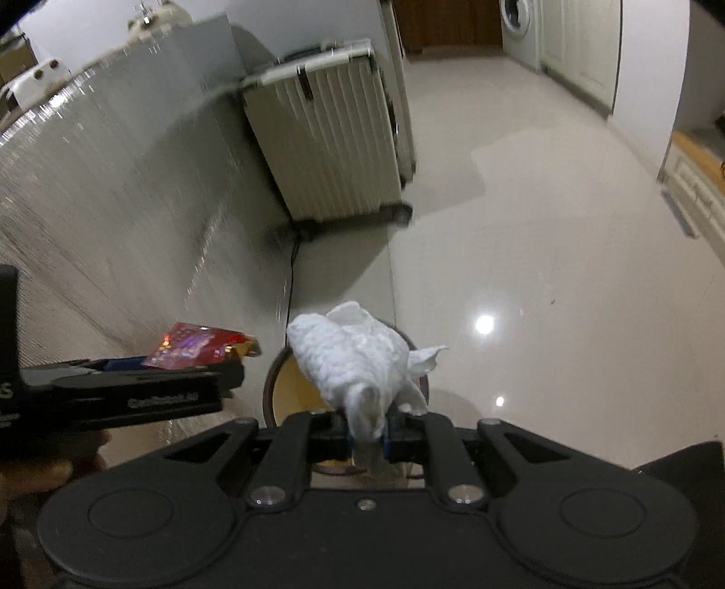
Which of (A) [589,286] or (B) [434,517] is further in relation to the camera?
(A) [589,286]

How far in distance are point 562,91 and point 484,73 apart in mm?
529

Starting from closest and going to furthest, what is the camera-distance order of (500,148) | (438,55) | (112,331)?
(112,331)
(500,148)
(438,55)

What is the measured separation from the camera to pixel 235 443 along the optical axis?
0.075 metres

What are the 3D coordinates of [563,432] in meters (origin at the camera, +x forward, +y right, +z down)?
(0.588, 0.402, 0.245)

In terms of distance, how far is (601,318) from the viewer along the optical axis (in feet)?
2.292

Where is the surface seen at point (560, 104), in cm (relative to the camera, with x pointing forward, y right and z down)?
(131.9, 101.1, -111.7)

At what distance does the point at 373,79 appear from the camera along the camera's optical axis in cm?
62.8

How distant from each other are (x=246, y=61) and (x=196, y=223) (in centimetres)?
58.0

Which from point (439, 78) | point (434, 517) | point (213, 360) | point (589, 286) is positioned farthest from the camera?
point (439, 78)

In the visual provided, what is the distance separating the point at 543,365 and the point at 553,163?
83.9cm

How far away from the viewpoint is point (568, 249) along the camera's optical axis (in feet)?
2.712

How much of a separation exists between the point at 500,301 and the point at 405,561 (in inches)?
32.14

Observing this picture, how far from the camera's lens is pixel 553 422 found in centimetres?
60.6

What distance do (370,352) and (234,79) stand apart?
2.833ft

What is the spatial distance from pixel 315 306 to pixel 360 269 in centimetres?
16.3

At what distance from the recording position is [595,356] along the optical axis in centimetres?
65.4

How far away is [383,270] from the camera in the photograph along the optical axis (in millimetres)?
914

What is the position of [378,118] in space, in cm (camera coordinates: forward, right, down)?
(71.7, 2.1, -47.5)

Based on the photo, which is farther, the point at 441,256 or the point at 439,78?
the point at 439,78

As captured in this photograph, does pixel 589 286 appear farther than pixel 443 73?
No

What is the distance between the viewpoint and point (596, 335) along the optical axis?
2.227ft

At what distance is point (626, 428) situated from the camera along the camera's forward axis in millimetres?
546
